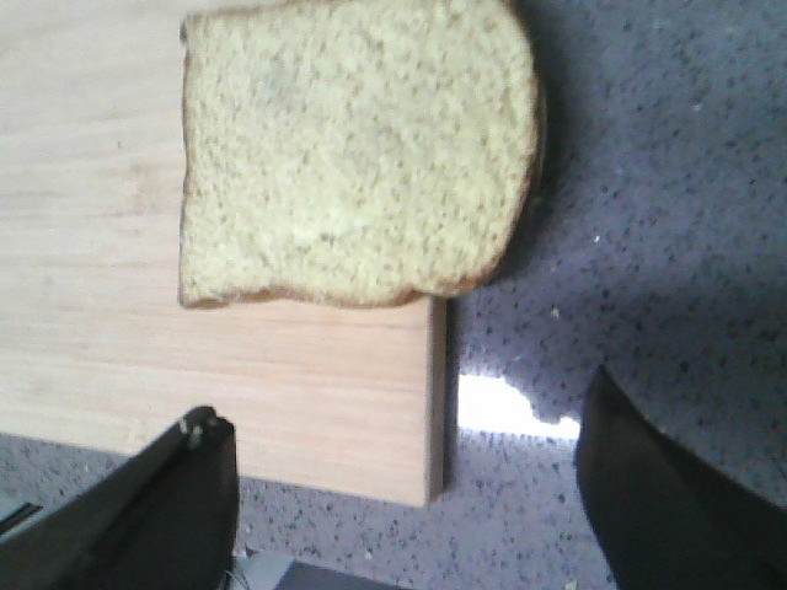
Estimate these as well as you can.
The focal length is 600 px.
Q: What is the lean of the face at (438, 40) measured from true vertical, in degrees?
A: 87 degrees
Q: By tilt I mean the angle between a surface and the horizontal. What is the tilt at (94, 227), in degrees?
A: 1 degree
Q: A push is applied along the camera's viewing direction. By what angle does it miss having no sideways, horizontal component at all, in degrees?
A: 24 degrees
